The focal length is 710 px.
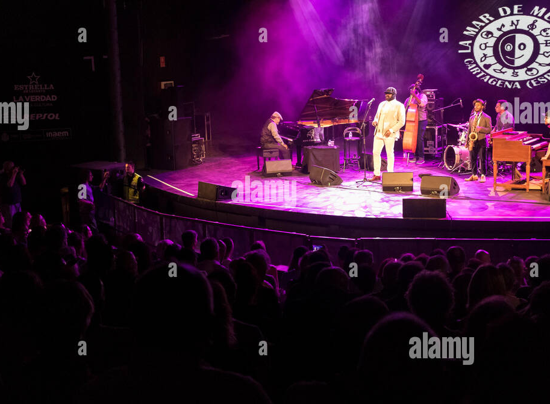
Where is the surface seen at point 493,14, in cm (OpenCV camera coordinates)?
(503, -433, 1650)

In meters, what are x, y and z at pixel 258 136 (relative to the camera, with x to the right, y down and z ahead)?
(-0.46, -1.85, 20.21)

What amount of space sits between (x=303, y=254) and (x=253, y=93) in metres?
13.5

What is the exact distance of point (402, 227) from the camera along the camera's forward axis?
1074 cm

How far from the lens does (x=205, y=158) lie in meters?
18.2

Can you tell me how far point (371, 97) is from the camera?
18683mm

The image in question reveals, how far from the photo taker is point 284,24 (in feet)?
62.4

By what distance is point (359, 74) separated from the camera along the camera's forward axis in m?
18.7

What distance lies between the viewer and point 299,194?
13.3 meters

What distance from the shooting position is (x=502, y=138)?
12677 millimetres

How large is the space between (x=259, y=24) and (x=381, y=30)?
3320mm

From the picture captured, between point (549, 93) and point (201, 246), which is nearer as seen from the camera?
point (201, 246)

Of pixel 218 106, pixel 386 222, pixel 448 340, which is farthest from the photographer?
pixel 218 106

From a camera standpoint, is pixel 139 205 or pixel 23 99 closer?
pixel 139 205

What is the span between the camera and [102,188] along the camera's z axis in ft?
43.8

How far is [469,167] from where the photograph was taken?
14258 millimetres

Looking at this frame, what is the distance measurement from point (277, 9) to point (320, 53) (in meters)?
1.63

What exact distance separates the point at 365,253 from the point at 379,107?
7.38 m

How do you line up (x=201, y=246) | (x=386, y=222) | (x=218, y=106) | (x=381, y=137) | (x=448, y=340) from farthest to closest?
1. (x=218, y=106)
2. (x=381, y=137)
3. (x=386, y=222)
4. (x=201, y=246)
5. (x=448, y=340)

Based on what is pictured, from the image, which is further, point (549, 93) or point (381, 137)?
point (549, 93)

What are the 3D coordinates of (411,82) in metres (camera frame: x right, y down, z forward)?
(3.45, -3.00, 17.95)

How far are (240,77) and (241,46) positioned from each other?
830 mm

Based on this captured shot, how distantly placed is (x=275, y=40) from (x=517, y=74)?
6.41 meters
